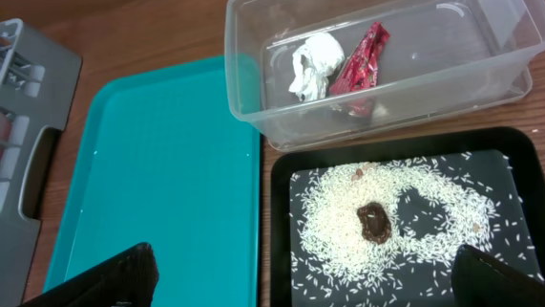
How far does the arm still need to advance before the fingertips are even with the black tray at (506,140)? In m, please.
roughly 0.22 m

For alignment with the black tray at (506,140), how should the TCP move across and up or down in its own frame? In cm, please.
21 cm to the right and 6 cm down

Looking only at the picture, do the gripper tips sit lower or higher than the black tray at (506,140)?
lower

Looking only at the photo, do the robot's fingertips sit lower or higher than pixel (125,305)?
higher

